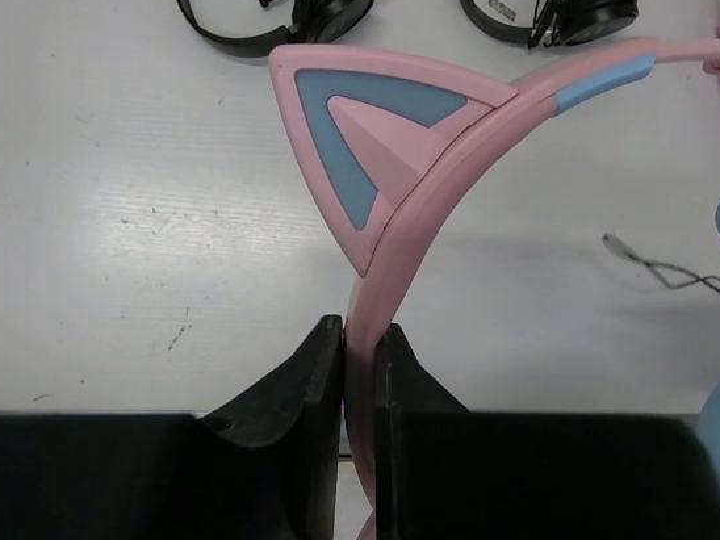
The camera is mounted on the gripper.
distance camera the surface at (205,37)
(in m) 0.425
Give an estimate of the distance between the surface at (531,191) and the surface at (121,382). (in m) 0.405
What's the z-distance of the surface at (121,382) from the camera, in m? 0.443
